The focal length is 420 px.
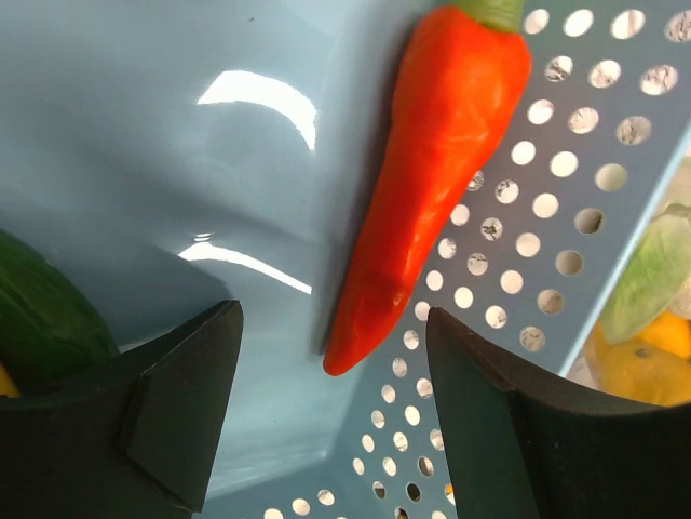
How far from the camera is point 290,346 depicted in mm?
181

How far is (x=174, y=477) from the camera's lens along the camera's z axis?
93 mm

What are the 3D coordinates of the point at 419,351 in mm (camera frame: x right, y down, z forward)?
(32, 39, 190)

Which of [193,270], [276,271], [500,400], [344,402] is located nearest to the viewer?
[500,400]

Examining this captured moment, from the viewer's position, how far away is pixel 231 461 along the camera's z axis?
0.191m

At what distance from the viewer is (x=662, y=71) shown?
0.126m

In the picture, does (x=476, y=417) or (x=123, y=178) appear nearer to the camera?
(x=476, y=417)

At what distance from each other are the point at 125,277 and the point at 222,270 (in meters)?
0.031

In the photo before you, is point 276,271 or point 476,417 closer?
point 476,417

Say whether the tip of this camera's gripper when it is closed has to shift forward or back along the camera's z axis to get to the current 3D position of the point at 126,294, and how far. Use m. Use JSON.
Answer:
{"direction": "back", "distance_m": 0.019}

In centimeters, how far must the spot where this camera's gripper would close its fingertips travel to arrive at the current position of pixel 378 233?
3.5

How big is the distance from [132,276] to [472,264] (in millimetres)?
125

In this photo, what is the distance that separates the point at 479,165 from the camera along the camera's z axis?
14.5cm

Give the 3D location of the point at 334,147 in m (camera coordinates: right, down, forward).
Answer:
(-0.005, -0.042, 0.151)

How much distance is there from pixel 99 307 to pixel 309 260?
7.4cm

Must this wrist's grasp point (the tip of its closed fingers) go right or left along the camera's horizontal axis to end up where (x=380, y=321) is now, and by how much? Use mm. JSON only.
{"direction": "right", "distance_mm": 19}

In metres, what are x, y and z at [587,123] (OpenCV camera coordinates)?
(0.081, -0.047, 0.141)

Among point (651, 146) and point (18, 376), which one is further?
point (651, 146)

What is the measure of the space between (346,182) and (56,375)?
10.9 centimetres

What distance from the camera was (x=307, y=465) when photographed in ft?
0.744

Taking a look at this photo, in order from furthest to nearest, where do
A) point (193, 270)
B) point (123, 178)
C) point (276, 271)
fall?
point (276, 271) > point (193, 270) > point (123, 178)

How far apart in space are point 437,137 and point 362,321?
74mm

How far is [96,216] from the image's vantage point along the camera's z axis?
11.6 centimetres

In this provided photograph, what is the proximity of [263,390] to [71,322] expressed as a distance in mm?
98

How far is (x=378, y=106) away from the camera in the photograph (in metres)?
0.155

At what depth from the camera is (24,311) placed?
3.60 inches

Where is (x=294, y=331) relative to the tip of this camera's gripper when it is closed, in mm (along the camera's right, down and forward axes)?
(-16, 9, 29)
